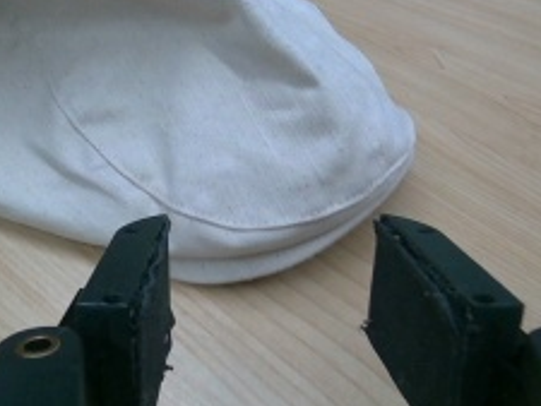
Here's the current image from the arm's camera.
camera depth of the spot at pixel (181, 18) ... 199 millimeters
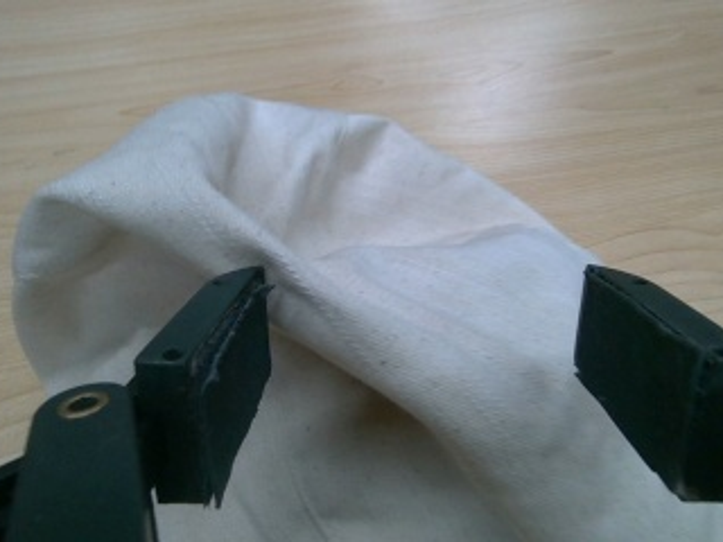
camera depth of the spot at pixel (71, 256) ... 140 millimeters
